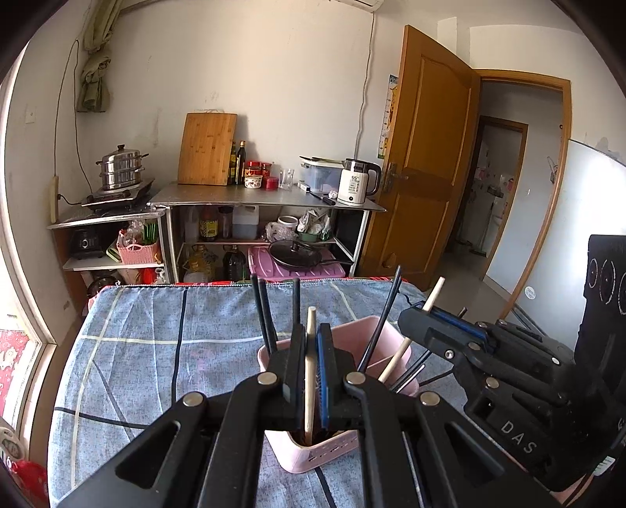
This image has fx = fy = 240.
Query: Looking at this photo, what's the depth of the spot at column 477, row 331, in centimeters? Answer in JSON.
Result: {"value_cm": 11.2}
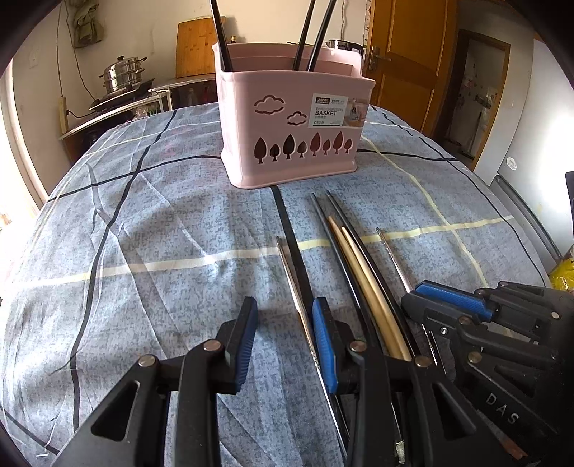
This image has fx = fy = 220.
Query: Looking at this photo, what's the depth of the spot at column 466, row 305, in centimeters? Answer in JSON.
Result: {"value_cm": 9.2}
